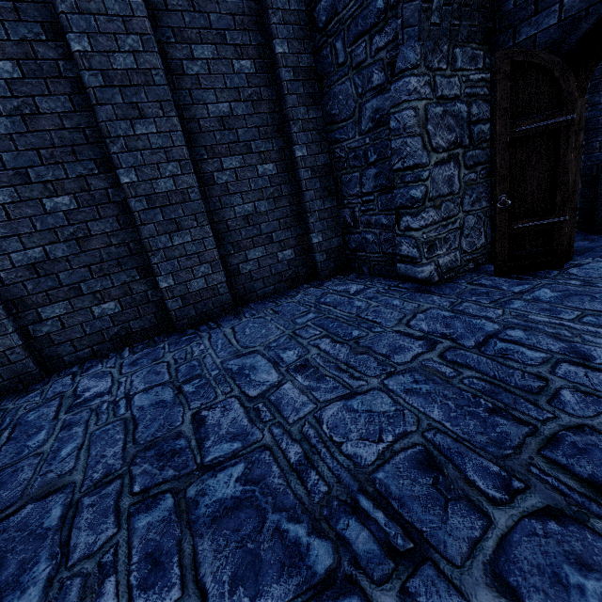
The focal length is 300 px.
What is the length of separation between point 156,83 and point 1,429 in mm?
4484

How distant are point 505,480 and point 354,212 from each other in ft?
15.0

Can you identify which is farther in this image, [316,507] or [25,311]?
[25,311]

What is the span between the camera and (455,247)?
4.38m

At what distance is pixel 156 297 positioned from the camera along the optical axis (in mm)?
4703

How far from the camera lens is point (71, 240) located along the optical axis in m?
4.06

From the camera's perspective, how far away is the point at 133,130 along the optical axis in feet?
13.1

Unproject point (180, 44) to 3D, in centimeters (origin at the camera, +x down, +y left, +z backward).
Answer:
(-360, 170, -423)

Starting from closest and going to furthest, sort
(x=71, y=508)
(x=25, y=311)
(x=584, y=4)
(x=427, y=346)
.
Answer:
(x=71, y=508) → (x=427, y=346) → (x=584, y=4) → (x=25, y=311)

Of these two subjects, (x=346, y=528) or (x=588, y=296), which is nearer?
(x=346, y=528)

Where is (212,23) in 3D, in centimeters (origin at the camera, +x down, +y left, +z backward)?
(-402, 129, -436)

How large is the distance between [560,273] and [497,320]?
1651 mm

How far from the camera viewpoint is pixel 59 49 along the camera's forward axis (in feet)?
12.0

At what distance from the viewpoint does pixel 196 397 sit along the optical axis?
2.92 m

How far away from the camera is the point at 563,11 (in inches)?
129

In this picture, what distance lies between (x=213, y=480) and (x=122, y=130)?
14.2 ft

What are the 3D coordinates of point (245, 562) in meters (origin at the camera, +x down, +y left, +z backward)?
(1.27, 0.27, -1.46)

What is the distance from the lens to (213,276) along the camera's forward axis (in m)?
4.86

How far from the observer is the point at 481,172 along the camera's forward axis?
4.33 metres

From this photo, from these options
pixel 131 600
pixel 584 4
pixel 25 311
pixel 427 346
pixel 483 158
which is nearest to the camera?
pixel 131 600

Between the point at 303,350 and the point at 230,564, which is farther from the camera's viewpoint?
the point at 303,350

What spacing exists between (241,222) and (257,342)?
91.2 inches

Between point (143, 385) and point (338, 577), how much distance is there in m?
2.83
